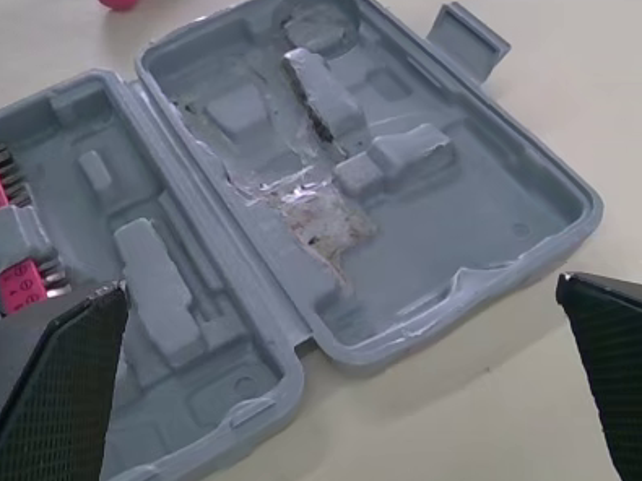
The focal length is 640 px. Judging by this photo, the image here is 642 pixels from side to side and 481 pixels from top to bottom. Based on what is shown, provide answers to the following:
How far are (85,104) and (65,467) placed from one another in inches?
10.03

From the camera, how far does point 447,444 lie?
21.5 cm

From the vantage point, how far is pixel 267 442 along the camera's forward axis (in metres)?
0.217

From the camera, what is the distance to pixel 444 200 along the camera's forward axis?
26.3cm

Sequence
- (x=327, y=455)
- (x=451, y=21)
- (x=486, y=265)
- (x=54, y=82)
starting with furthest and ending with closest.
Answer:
(x=54, y=82) → (x=451, y=21) → (x=486, y=265) → (x=327, y=455)

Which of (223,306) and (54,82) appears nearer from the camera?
(223,306)

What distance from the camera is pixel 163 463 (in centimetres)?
19.2

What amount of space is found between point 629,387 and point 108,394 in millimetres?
71

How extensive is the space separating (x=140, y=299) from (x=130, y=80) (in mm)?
149

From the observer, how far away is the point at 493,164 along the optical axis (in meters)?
0.270

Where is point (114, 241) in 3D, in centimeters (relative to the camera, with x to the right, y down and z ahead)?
(-8.3, 0.0, 25.1)

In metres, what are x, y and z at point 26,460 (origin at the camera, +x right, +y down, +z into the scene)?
(-0.030, 0.023, 0.063)

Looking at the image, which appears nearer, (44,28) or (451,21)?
(451,21)

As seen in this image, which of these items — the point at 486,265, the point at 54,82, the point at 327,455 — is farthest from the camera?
the point at 54,82

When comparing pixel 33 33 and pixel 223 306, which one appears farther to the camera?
pixel 33 33

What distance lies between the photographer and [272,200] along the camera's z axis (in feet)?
0.881

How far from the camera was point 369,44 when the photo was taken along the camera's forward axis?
31.7cm

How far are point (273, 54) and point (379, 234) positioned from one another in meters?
0.123

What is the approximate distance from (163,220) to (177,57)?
101mm

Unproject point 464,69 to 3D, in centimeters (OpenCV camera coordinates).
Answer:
(6.3, -7.6, 28.4)

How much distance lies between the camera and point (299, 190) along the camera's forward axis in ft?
0.889

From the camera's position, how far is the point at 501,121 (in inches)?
10.56

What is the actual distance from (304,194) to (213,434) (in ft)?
0.363
